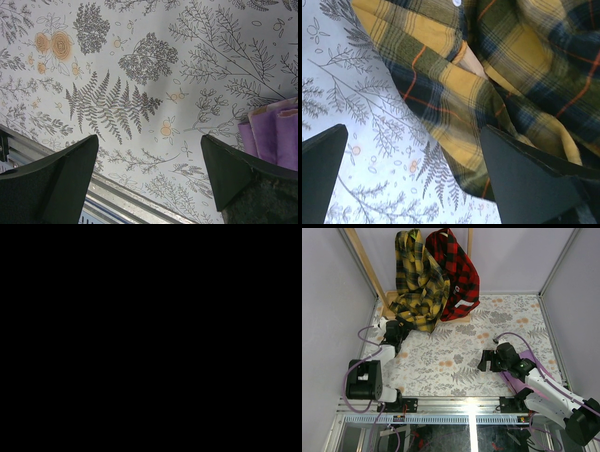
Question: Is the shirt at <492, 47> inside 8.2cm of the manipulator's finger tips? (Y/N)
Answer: N.

